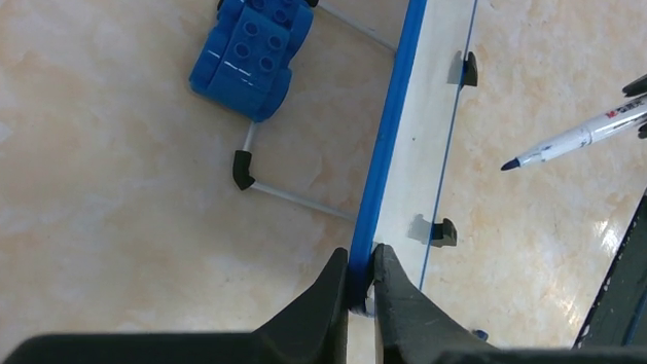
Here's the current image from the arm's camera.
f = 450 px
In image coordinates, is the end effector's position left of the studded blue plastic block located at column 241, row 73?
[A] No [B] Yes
[A]
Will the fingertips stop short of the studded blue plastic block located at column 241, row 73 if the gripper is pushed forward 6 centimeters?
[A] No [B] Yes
[B]
